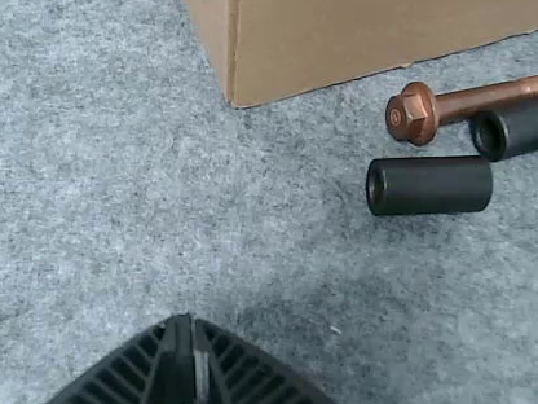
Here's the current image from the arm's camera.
How wide is the sleeves from the gripper's point of view? Answer in a sentence.
Answer:
My estimate is 1.7 cm.
Estimate the actual length of the sleeves. Tell me briefly.
Answer:
3.7 cm, roughly.
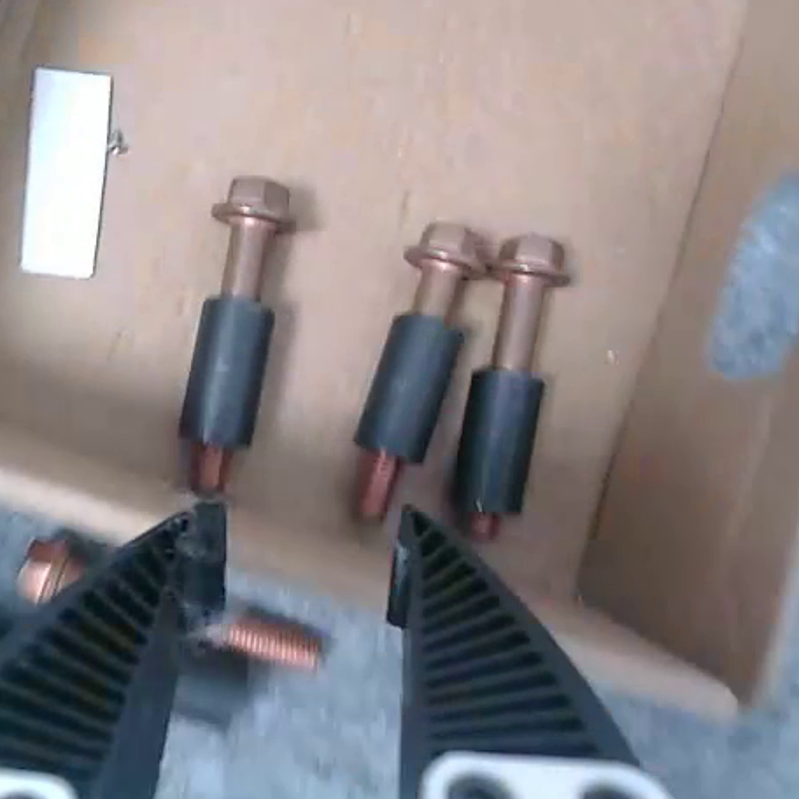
How wide is the white label from the gripper's point of view? Answer in a sentence.
Answer:
My estimate is 1.8 cm.
Estimate the actual length of the white label. Tell me briefly.
Answer:
5.0 cm, roughly.
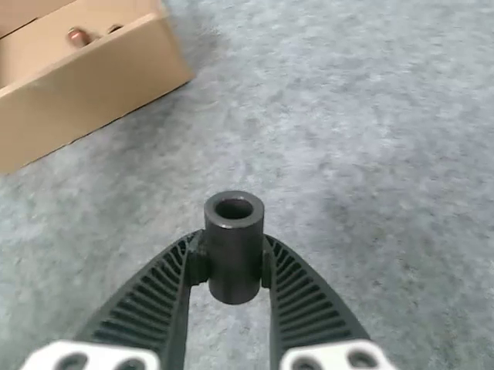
How wide is the black sleeve from the gripper's point of view? Answer in a sentence.
Answer:
My estimate is 2.0 cm.
Estimate the actual length of the black sleeve. Tell me briefly.
Answer:
4.2 cm, roughly.
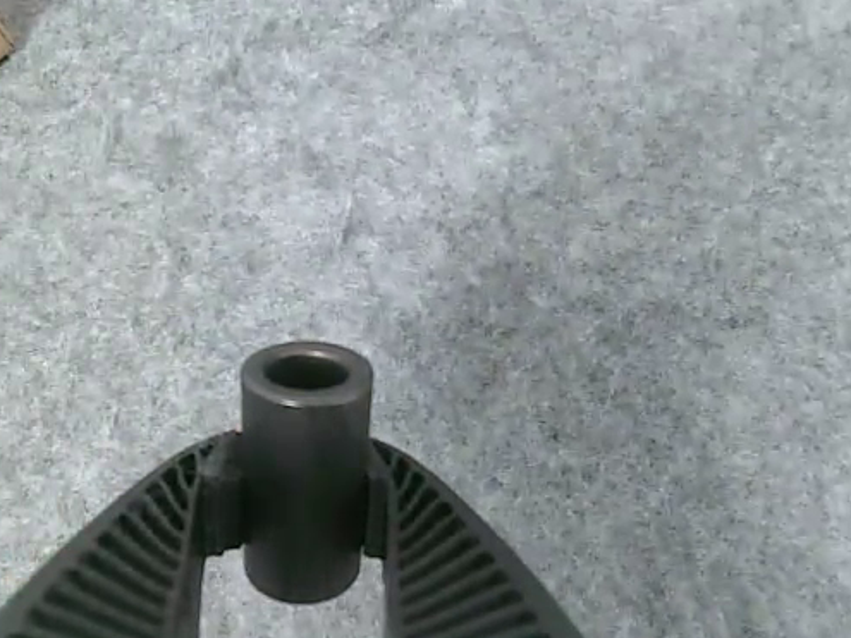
How wide is the upright black sleeve from the gripper's point of view? Answer in a sentence.
Answer:
My estimate is 2.0 cm.
Estimate the actual length of the upright black sleeve. Tell me briefly.
Answer:
4.2 cm, roughly.
